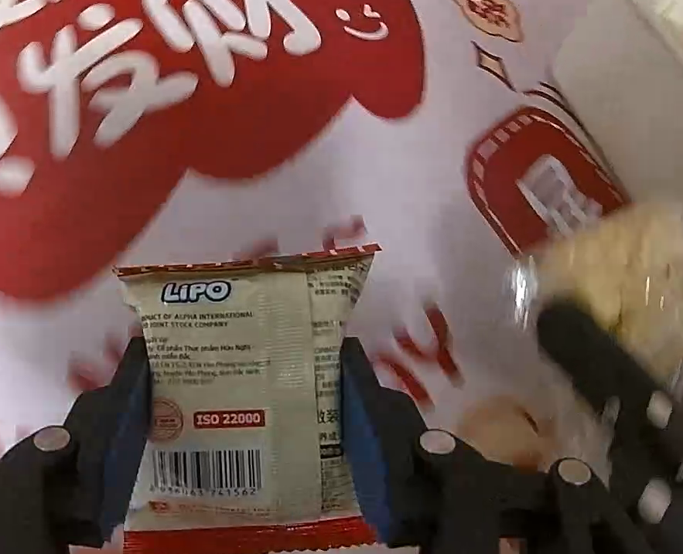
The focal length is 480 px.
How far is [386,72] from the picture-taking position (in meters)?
0.208

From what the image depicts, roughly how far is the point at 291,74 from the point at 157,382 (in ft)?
0.484

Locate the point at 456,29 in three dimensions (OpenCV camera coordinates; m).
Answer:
(0.069, -0.131, 0.231)

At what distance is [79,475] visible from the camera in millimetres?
65

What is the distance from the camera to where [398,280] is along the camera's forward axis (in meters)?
0.182

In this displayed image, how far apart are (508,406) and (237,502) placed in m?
0.124

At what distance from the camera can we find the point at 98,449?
70 mm

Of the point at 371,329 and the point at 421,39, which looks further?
the point at 421,39

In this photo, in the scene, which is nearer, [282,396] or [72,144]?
[282,396]

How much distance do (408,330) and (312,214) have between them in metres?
0.057

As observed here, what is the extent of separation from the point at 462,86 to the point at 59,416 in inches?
8.95

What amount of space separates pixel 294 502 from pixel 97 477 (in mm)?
50

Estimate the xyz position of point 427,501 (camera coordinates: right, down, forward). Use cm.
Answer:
(1.6, 3.7, 7.2)

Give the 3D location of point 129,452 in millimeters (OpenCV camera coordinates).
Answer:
(-39, 35, 81)

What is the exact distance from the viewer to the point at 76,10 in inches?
6.84

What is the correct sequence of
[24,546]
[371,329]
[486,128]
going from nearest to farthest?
1. [24,546]
2. [371,329]
3. [486,128]

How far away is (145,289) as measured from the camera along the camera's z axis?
106 millimetres

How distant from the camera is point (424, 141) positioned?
203mm

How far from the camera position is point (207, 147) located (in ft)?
0.571

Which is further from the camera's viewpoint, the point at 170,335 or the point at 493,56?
the point at 493,56

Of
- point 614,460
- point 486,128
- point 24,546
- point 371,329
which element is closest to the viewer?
point 24,546

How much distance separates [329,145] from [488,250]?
80 mm

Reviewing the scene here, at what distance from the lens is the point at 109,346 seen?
0.146m
